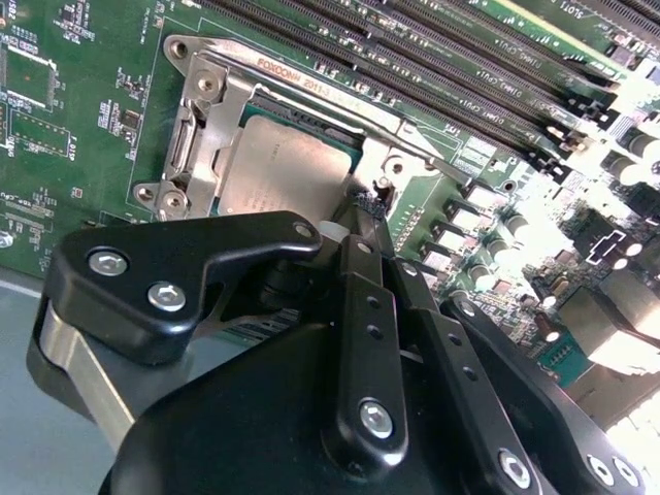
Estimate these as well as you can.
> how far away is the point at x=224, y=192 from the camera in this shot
Its depth is about 6 inches.
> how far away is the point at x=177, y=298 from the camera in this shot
Its depth is about 3 inches.
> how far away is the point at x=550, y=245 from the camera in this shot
Its depth is about 7 inches.
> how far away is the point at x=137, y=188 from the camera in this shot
Its depth is about 6 inches.
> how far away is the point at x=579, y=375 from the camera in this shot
Its depth is about 8 inches.
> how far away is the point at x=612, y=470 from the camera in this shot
Its depth is about 3 inches.
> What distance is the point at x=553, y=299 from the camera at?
It's roughly 7 inches from the lens.
